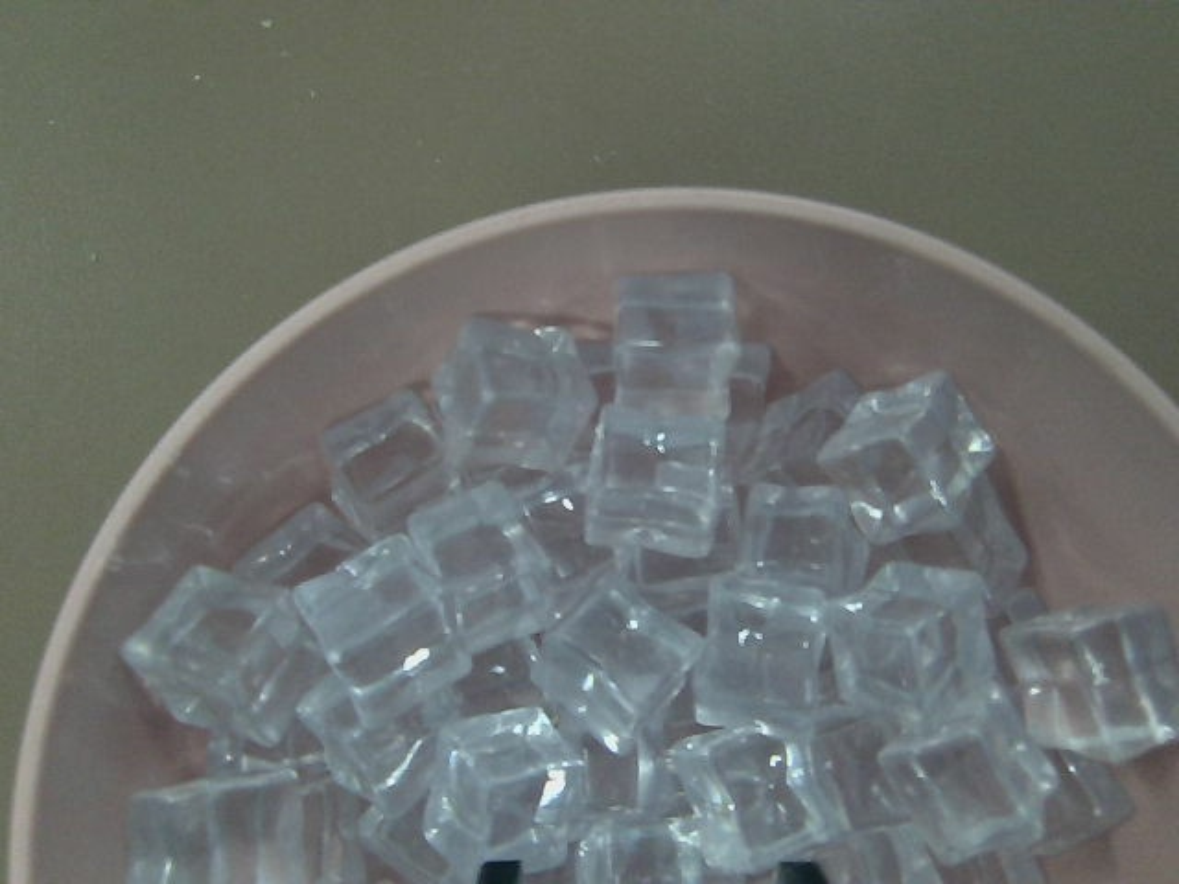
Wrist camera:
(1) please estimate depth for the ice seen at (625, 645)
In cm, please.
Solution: That's 16.5cm.
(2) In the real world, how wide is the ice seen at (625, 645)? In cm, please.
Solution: The ice seen at (625, 645): about 2.6cm.
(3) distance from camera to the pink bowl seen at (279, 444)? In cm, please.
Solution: I'd say 15.8cm.
